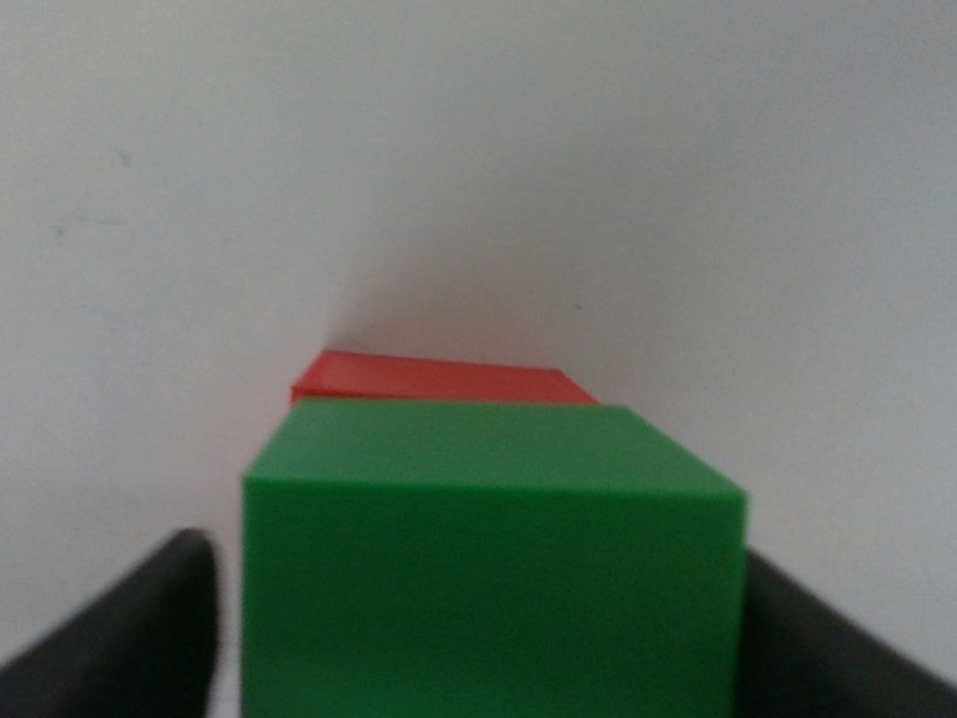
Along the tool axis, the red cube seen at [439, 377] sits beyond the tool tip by 59 mm.
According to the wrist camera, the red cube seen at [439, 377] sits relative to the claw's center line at 10 mm up.
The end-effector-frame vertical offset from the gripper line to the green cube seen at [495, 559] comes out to 23 mm up.
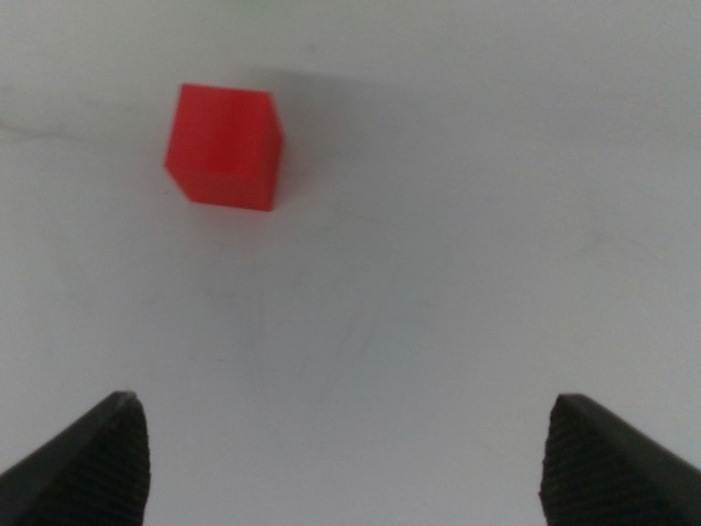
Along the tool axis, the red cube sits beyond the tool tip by 240 mm.
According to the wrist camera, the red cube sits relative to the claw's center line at 12 mm up.
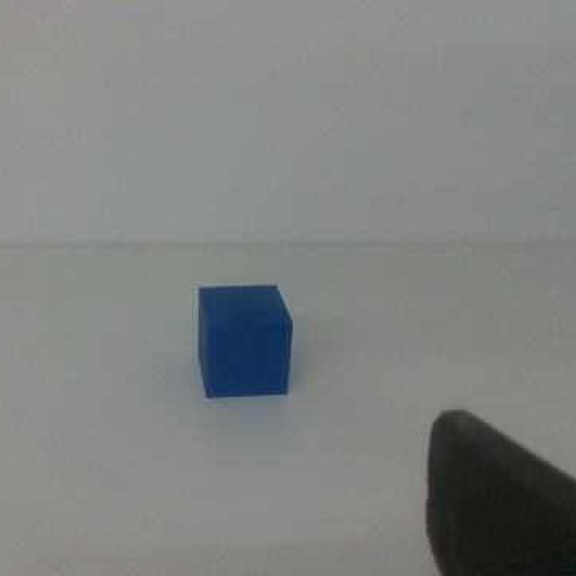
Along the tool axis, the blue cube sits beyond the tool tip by 275 mm.
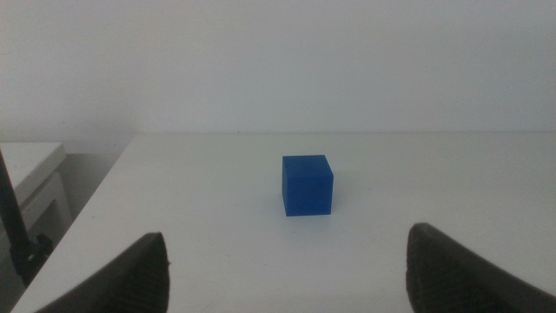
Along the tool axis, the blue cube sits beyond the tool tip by 275 mm.
